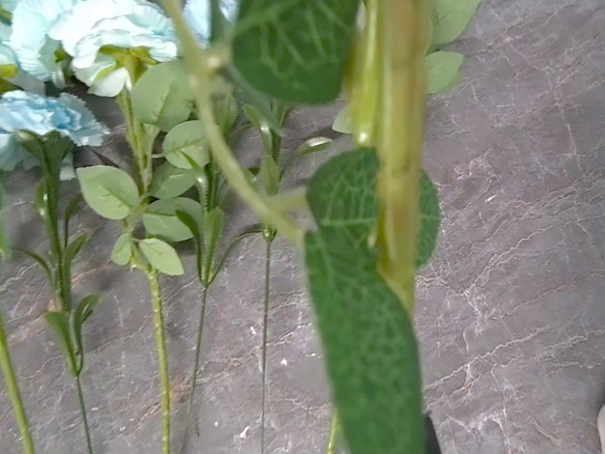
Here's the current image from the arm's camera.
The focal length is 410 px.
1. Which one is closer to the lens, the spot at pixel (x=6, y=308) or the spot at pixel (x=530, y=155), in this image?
the spot at pixel (x=530, y=155)
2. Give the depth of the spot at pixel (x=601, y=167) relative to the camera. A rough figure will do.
approx. 25 cm
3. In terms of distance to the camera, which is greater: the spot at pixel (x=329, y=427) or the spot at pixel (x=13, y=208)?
the spot at pixel (x=13, y=208)
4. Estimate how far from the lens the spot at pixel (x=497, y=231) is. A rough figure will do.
approx. 26 cm
